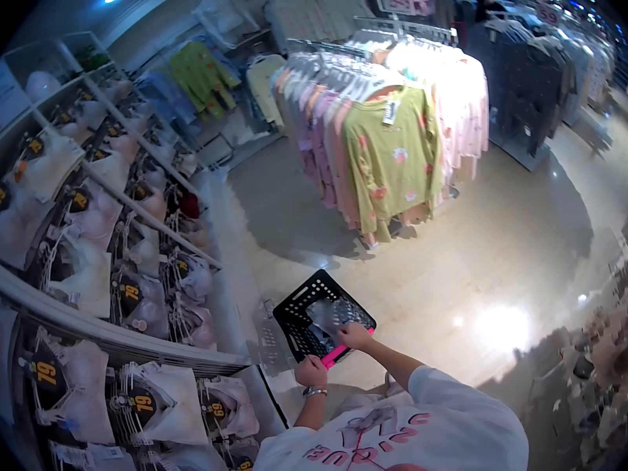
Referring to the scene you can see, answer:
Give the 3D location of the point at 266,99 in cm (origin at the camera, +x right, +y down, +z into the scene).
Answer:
(-46.6, -132.4, 204.8)

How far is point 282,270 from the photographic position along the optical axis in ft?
6.342

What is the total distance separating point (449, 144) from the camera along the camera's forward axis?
3.222 feet

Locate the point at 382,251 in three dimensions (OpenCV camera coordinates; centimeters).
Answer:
(47.9, 11.1, 164.2)

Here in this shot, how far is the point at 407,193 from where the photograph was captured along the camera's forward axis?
109.0cm

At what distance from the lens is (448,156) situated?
1.042 metres

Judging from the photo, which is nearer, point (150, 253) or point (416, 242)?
point (150, 253)

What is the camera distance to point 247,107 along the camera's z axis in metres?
2.178

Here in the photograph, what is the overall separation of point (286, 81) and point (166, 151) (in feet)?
3.443

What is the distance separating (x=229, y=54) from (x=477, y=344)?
308.5 cm

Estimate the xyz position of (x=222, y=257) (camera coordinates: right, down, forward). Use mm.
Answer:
(-621, 144, 1558)

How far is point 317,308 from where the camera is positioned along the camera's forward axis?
1.344 m

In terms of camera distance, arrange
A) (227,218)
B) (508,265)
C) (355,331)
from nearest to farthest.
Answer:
(355,331), (508,265), (227,218)

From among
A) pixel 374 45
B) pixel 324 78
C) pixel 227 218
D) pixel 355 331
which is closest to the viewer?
pixel 355 331

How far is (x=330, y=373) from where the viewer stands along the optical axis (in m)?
1.353

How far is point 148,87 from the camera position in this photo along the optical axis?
56.27 inches

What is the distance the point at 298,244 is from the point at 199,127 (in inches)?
63.24

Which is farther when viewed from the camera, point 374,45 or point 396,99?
point 374,45

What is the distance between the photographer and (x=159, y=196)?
1.128 metres

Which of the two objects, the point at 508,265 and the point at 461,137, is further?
the point at 508,265

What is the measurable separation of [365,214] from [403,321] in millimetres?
803

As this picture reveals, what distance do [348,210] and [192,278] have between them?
0.886m

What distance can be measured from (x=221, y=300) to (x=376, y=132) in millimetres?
1194
